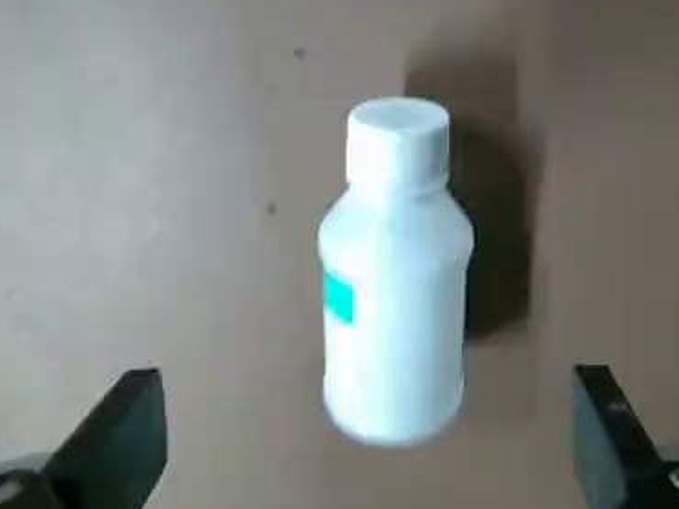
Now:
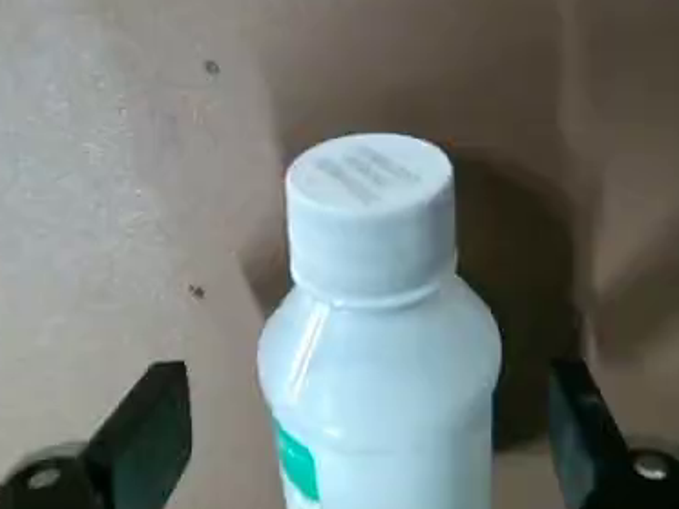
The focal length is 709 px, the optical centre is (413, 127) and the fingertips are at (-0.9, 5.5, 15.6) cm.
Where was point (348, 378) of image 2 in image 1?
[375, 239]
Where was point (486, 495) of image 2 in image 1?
[454, 341]
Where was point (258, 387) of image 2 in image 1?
[316, 258]
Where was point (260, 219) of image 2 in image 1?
[319, 158]
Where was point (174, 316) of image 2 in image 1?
[255, 225]
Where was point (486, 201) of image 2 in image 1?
[467, 150]
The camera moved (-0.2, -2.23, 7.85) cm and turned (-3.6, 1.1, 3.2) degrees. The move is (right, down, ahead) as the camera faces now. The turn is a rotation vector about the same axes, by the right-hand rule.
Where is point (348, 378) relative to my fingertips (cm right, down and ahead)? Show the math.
In image 1: (375, 239)
Lens distortion: small
With the camera's turn undone = (375, 239) rotated by (3.6, -1.1, -3.2) degrees = (367, 196)
Disparity in y = 196 - 378 = -182 px
Pixels from centre = 196 - 127 = 69 px
Depth = (focal length * move down - pixels from centre * move ahead) / disparity = (709 * (-2.23) - 69 * 7.85) / (-182) = (-1581.07 - 541.65) / (-182) = -2122.72 / (-182) = 11.7 cm
Right of the camera = (x - centre x) * depth / focal length = (348 - 413) * 11.7 / 709 = -1.1 cm
Down from the camera = (y - centre y) * depth / focal length = (378 - 127) * 11.7 / 709 = 4.1 cm
From the fingertips = (right, down, depth) - fingertips = (-1.1, 4.1, 11.7) - (-0.9, 5.5, 15.6) = (-0.2, -1.4, -3.9) cm
Would the fingertips close on that exact spot? maybe
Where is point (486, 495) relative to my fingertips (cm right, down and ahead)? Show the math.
In image 1: (454, 341)
Lens distortion: small
With the camera's turn undone = (454, 341) rotated by (3.6, -1.1, -3.2) degrees = (450, 291)
Disparity in y = 291 - 495 = -204 px
Pixels from centre = 291 - 127 = 164 px
Depth = (focal length * move down - pixels from centre * move ahead) / disparity = (709 * (-2.23) - 164 * 7.85) / (-204) = (-1581.07 - 1287.4) / (-204) = -2868.47 / (-204) = 14.1 cm
Right of the camera = (x - centre x) * depth / focal length = (486 - 413) * 14.1 / 709 = 1.5 cm
Down from the camera = (y - centre y) * depth / focal length = (495 - 127) * 14.1 / 709 = 7.3 cm
From the fingertips = (right, down, depth) - fingertips = (1.5, 7.3, 14.1) - (-0.9, 5.5, 15.6) = (2.4, 1.8, -1.5) cm
Would the fingertips close on that exact spot? maybe
